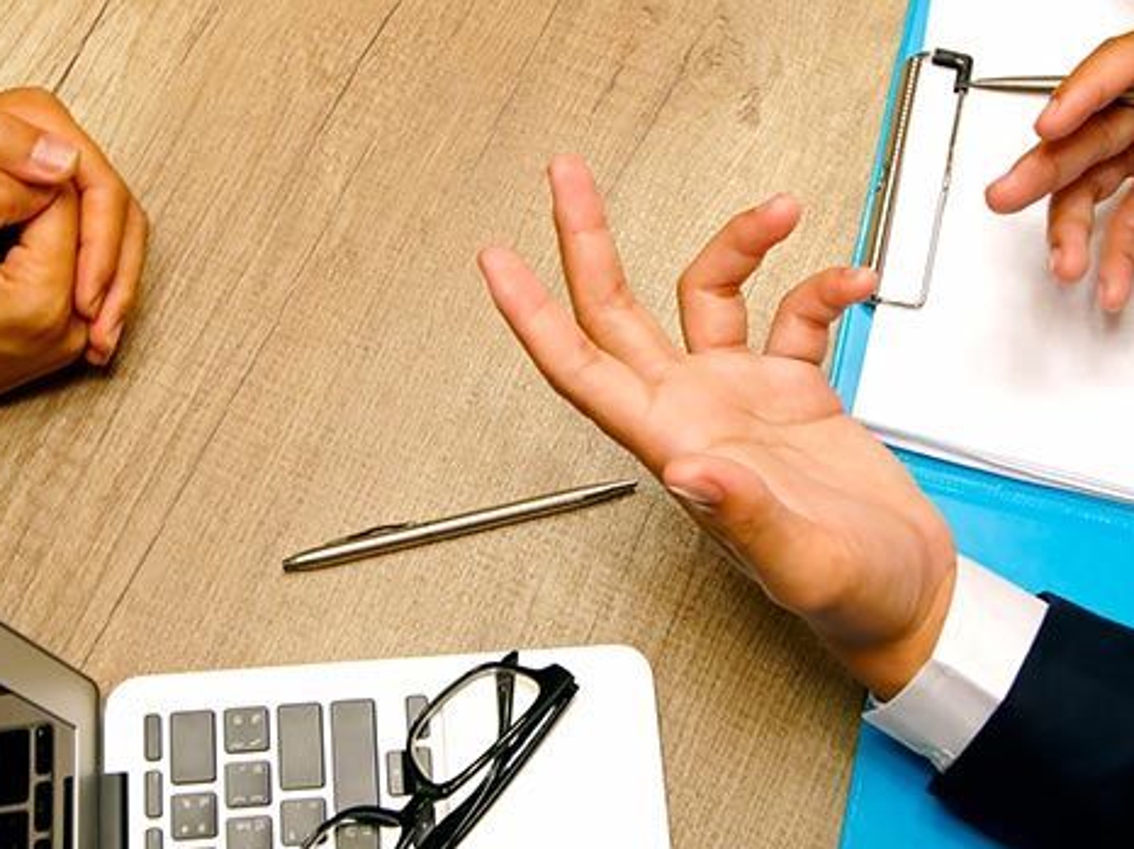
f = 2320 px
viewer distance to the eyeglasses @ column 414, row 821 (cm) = 77.8
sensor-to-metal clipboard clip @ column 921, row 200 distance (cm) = 84.5
